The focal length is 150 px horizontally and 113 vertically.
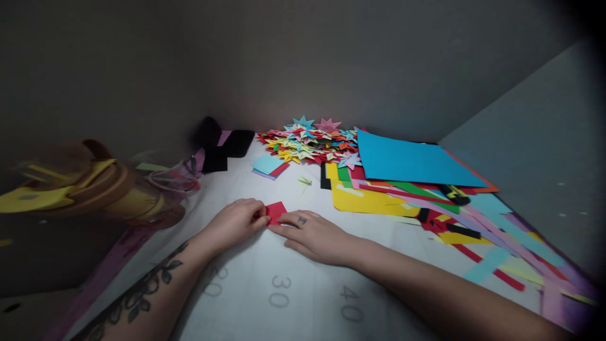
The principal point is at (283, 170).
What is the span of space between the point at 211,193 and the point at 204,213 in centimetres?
6.5

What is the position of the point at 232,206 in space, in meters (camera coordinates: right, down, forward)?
(-0.094, 0.088, 0.273)

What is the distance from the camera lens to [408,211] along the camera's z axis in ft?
1.05

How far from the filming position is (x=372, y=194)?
0.34m

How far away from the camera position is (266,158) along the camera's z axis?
16.91 inches

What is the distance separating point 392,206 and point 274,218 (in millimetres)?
262

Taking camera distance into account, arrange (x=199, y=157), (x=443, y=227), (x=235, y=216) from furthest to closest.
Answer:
(x=199, y=157) > (x=443, y=227) > (x=235, y=216)

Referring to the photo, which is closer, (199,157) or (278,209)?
(278,209)

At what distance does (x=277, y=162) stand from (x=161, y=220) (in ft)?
0.94

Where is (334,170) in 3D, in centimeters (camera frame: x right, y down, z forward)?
(13.6, 0.1, 40.3)

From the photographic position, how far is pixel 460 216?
0.32 meters

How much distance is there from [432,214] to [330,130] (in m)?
0.39

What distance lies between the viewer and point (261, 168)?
15.75 inches

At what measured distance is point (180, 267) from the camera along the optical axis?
0.18 m

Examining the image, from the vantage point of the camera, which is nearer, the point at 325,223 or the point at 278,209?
the point at 325,223

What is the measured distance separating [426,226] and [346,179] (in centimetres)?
19.1

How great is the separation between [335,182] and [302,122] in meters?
0.28

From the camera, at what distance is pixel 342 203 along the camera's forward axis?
331 millimetres

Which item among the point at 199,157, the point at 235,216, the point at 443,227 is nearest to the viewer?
the point at 235,216

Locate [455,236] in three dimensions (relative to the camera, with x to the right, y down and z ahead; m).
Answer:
(0.334, 0.170, 0.291)

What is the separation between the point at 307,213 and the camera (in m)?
0.29

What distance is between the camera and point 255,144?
1.599 feet

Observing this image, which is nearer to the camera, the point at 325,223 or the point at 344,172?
the point at 325,223
